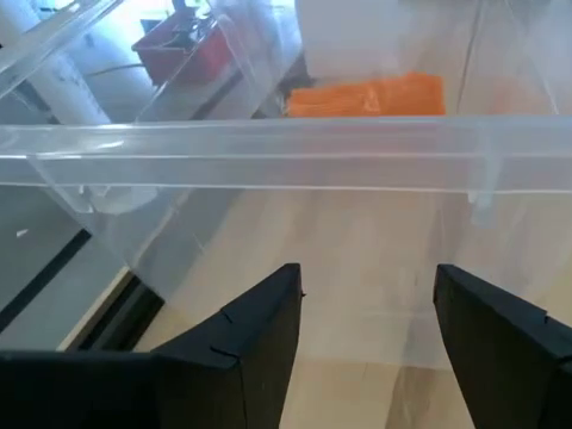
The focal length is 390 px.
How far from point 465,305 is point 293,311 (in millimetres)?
39

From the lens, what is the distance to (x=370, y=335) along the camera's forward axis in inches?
8.00

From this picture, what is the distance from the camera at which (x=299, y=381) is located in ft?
0.636

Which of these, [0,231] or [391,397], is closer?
[391,397]

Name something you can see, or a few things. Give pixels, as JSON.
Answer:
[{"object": "bandage", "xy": [366, 97]}]

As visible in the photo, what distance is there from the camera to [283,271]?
102mm

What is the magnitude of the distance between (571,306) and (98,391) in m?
0.228

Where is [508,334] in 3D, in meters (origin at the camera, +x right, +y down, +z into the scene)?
(0.040, 0.022, 0.065)

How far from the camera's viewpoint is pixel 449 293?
9.1cm

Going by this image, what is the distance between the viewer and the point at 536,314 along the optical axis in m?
0.069

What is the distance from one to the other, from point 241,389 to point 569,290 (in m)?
0.210

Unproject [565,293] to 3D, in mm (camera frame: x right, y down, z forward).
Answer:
(152, 43, 193)

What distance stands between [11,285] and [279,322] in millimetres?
1537

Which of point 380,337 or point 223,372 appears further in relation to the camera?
point 380,337

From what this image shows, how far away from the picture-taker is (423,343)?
0.193 meters

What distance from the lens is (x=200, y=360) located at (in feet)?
0.194

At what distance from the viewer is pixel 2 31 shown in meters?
1.156

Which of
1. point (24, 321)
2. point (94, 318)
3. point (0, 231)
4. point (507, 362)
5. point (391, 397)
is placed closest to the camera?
point (507, 362)
